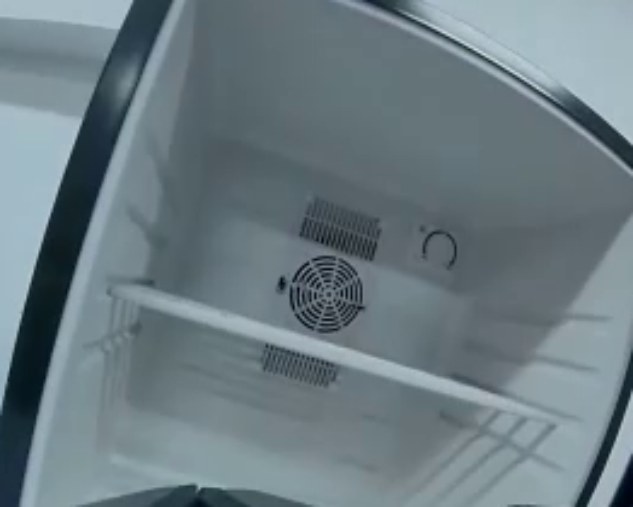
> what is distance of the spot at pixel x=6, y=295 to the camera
I'd estimate 65.3 cm.
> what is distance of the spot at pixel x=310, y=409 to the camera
I'd estimate 39.1 cm.
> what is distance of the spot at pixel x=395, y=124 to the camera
I'd estimate 30.3 cm.
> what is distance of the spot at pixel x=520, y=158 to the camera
I'd estimate 29.3 cm.
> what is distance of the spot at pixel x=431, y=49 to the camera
I'd estimate 21.7 cm.
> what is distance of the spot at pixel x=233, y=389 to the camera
I'd estimate 36.7 cm.
